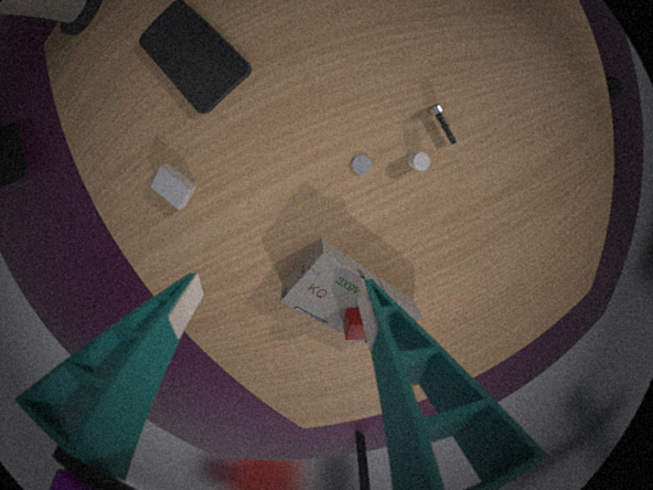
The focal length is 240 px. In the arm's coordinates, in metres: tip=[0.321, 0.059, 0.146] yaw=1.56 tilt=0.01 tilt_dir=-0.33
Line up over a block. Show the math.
Block: pixel (353, 325)
Spot straight below the gripper: (294, 203)
Gap right in the image ≈ 0.064 m
Gap up in the image ≈ -0.111 m
Image right, in the arm's axes = (cos(yaw), sin(yaw)) = (cos(1.56), sin(1.56)) = (0.011, 1.000)
Image up, in the arm's axes = (-sin(yaw), cos(yaw)) = (-1.000, 0.011)
Move = gap right × image right + gap up × image up = 0.064 × (0.011, 1.000) + (-0.111) × (-1.000, 0.011) = (0.112, 0.063) m
Target = tip + move = (0.321, 0.059) + (0.112, 0.063) = (0.433, 0.122) m
Distance to move = √(0.112² + 0.063²) = 0.129 m
Lined up before the move (within 0.02 m)? 0.129 ≥ 0.02, so no
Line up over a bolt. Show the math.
Bolt: pixel (441, 121)
Spot straight below the gripper: (294, 203)
Gap right in the image ≈ 0.148 m
Gap up in the image ≈ 0.096 m
Image right, in the arm's axes = (cos(yaw), sin(yaw)) = (cos(1.56), sin(1.56)) = (0.011, 1.000)
Image up, in the arm's axes = (-sin(yaw), cos(yaw)) = (-1.000, 0.011)
Move = gap right × image right + gap up × image up = 0.148 × (0.011, 1.000) + 0.096 × (-1.000, 0.011) = (-0.094, 0.149) m
Target = tip + move = (0.321, 0.059) + (-0.094, 0.149) = (0.227, 0.208) m
Distance to move = √((-0.094)² + 0.149²) = 0.176 m
Lined up before the move (within 0.02 m)? 0.176 ≥ 0.02, so no
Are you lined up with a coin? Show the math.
Coin: pixel (361, 164)
Spot straight below the gripper: (294, 203)
Gap right in the image ≈ 0.066 m
Gap up in the image ≈ 0.042 m
Image right, in the arm's axes = (cos(yaw), sin(yaw)) = (cos(1.56), sin(1.56)) = (0.011, 1.000)
Image up, in the arm's axes = (-sin(yaw), cos(yaw)) = (-1.000, 0.011)
Move = gap right × image right + gap up × image up = 0.066 × (0.011, 1.000) + 0.042 × (-1.000, 0.011) = (-0.041, 0.066) m
Target = tip + move = (0.321, 0.059) + (-0.041, 0.066) = (0.280, 0.125) m
Distance to move = √((-0.041)² + 0.066²) = 0.078 m
Lined up (within 0.02 m)? 0.078 ≥ 0.02, so no
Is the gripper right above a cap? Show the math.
Cap: pixel (418, 160)
Spot straight below the gripper: (294, 203)
Gap right in the image ≈ 0.121 m
Gap up in the image ≈ 0.053 m
Image right, in the arm's axes = (cos(yaw), sin(yaw)) = (cos(1.56), sin(1.56)) = (0.011, 1.000)
Image up, in the arm's axes = (-sin(yaw), cos(yaw)) = (-1.000, 0.011)
Move = gap right × image right + gap up × image up = 0.121 × (0.011, 1.000) + 0.053 × (-1.000, 0.011) = (-0.052, 0.122) m
Target = tip + move = (0.321, 0.059) + (-0.052, 0.122) = (0.269, 0.181) m
Distance to move = √((-0.052)² + 0.122²) = 0.133 m
Lined up (within 0.02 m)? 0.133 ≥ 0.02, so no
